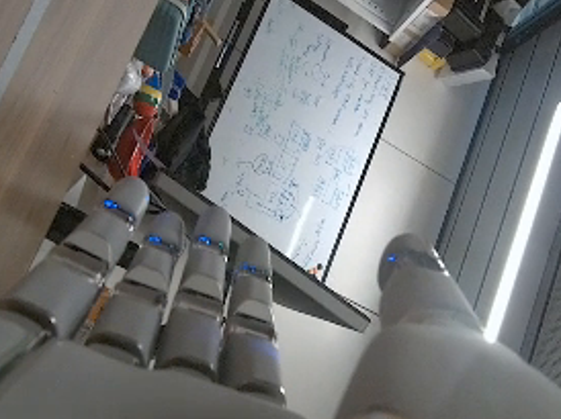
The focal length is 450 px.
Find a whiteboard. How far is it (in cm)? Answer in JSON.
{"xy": [310, 99], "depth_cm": 196.1}
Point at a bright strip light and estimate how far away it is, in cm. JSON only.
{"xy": [559, 113], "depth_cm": 185.2}
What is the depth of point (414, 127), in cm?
237.4
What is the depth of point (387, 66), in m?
2.01
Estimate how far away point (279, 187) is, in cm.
199.8
